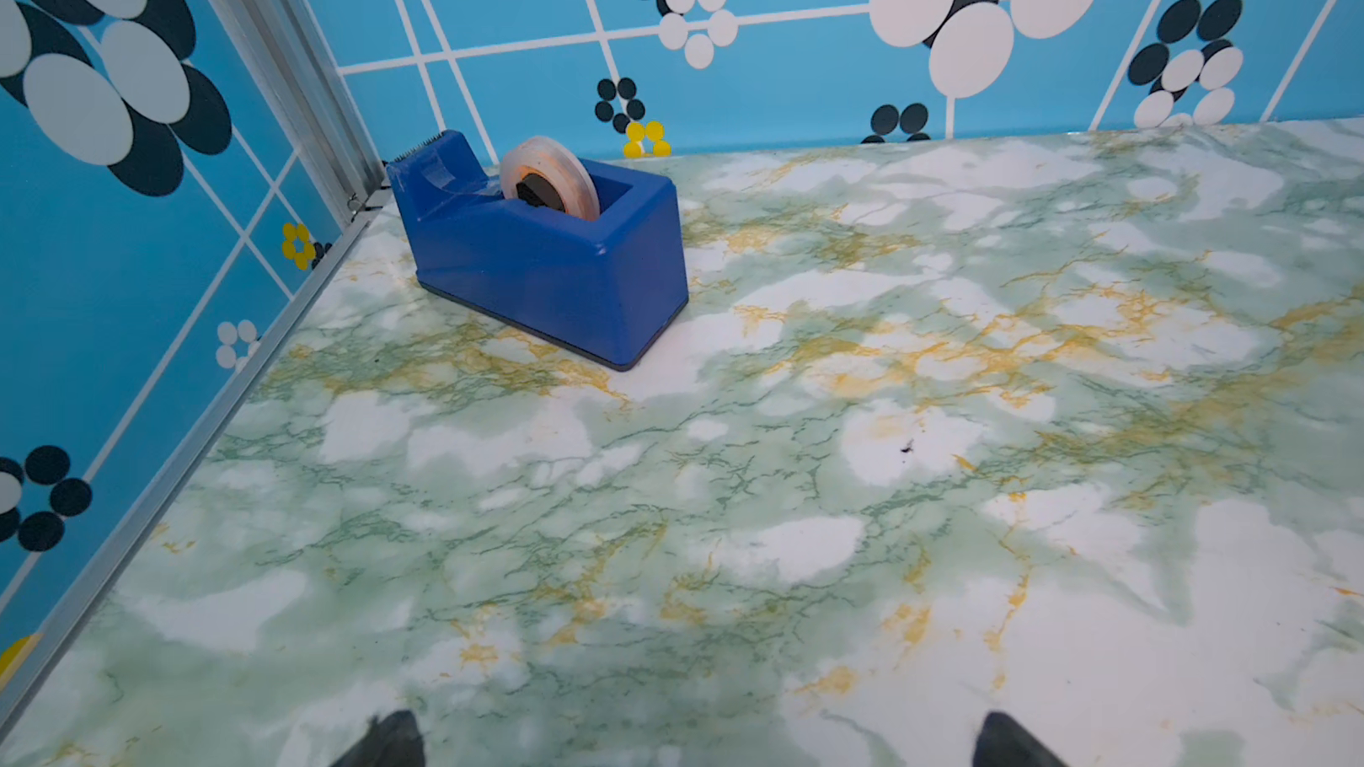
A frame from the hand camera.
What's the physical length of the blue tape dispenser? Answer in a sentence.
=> My estimate is 18.0 centimeters.
